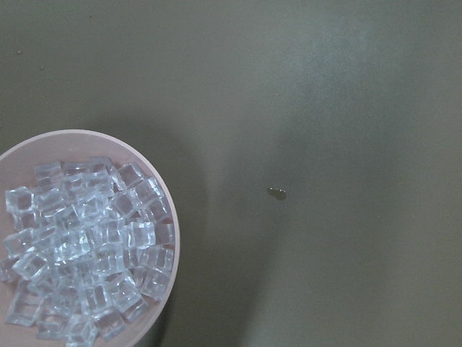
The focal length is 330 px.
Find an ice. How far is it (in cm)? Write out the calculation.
Pixel: (110, 323)
Edges: (98, 329), (120, 318)
Span in the image = sqrt((120 - 98)^2 + (329 - 318)^2) = 25 px
True span ≈ 2.2 cm
Distance from the camera = focal length * true span / span in the image = 330 * 2.2 / 25 = 29.0 cm
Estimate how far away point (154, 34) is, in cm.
41.3
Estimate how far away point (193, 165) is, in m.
0.38
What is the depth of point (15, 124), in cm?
40.6
